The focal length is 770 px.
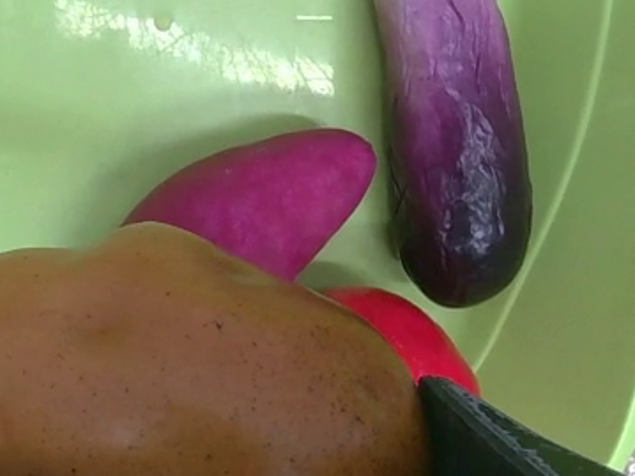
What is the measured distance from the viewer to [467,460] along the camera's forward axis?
4.61 inches

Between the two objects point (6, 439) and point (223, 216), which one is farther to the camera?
point (223, 216)

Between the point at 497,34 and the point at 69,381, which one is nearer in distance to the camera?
the point at 69,381

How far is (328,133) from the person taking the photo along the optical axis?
0.785 feet

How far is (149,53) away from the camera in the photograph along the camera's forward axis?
235mm

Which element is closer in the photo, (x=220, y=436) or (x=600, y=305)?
(x=220, y=436)

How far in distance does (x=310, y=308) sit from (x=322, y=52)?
15.4 cm

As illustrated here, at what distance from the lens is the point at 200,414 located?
0.339 ft

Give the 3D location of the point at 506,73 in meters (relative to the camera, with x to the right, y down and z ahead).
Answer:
(0.057, -0.050, 0.245)

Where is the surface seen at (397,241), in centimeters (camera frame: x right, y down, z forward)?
(2.6, 0.1, 26.9)

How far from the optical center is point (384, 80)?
0.843ft

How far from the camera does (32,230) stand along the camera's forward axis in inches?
9.35

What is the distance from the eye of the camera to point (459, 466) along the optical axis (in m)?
0.121

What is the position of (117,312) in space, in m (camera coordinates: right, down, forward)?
(-0.030, 0.011, 0.110)

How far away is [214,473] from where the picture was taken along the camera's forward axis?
0.102 meters

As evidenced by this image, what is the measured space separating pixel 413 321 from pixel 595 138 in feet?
0.268

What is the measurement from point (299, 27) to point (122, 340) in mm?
167

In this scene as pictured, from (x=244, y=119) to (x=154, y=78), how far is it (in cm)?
3.3

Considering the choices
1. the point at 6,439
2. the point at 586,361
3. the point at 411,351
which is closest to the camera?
the point at 6,439

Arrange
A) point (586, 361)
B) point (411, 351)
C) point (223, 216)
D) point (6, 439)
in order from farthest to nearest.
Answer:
point (586, 361) > point (411, 351) > point (223, 216) > point (6, 439)

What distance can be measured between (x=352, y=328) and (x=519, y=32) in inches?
7.16

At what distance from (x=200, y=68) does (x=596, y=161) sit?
0.129 m

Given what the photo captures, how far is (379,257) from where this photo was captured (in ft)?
0.936
